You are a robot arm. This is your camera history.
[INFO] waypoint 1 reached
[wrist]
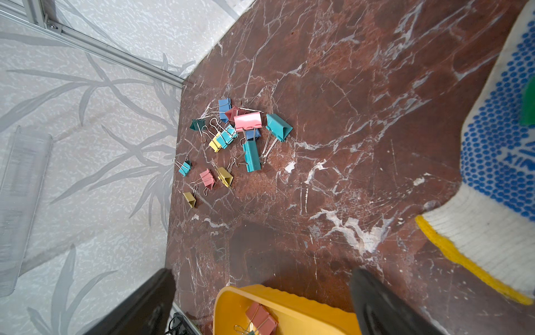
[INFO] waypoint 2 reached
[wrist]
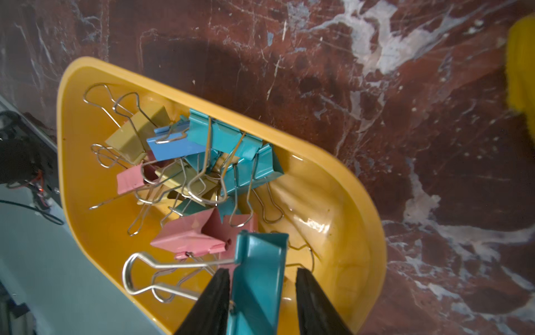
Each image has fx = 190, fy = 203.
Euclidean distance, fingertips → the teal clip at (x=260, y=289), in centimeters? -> 1.1 centimeters
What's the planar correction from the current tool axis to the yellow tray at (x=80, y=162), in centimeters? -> Left 16.7 centimeters, up 1.5 centimeters
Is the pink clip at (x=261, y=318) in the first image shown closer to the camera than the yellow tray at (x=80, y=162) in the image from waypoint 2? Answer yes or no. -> No
